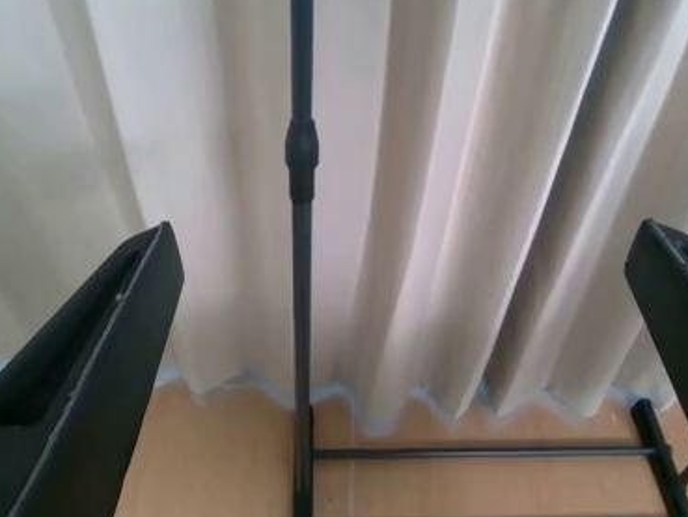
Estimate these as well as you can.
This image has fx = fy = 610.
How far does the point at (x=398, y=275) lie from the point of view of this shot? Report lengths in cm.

It's 98.1 centimetres away.

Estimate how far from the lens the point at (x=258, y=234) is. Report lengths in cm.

About 101.9 centimetres.

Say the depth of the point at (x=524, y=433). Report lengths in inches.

The depth is 51.5 inches.

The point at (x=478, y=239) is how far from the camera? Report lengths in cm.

That's 99.1 centimetres.

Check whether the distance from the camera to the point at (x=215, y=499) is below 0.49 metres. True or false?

False

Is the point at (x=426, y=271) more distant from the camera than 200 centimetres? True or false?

False

